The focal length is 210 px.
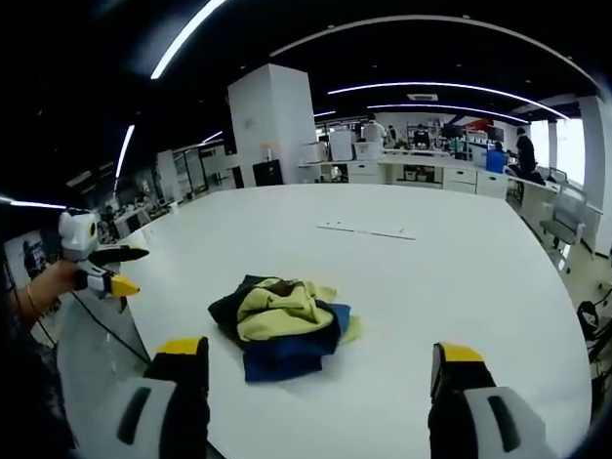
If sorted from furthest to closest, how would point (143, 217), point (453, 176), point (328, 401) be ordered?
point (143, 217)
point (453, 176)
point (328, 401)

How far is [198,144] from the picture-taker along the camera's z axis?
5.63 m

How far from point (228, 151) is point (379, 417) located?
3869 mm

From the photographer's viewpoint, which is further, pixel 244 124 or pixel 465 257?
pixel 244 124

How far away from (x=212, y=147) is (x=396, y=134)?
5821mm

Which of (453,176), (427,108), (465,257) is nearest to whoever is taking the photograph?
(465,257)

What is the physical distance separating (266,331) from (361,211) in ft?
1.94

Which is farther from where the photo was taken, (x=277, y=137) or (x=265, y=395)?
(x=277, y=137)

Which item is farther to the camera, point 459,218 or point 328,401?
point 459,218

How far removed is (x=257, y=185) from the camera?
9.698ft

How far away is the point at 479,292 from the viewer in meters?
0.27

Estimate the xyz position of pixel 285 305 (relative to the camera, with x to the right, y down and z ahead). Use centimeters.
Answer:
(-2.8, 10.1, 26.3)

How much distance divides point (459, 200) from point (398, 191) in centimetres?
30.4

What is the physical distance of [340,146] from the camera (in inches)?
95.33

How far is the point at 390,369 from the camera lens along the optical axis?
0.20 metres

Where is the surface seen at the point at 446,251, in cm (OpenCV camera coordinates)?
(33.4, 4.6, 40.7)

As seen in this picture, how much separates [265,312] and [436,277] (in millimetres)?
320

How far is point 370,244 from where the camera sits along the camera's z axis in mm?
498

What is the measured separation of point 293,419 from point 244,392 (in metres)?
0.07

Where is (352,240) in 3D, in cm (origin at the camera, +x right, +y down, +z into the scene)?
(12.3, 2.9, 53.0)

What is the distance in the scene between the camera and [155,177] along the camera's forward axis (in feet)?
15.75

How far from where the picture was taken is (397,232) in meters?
0.53

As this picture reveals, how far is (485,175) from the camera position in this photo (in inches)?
60.61
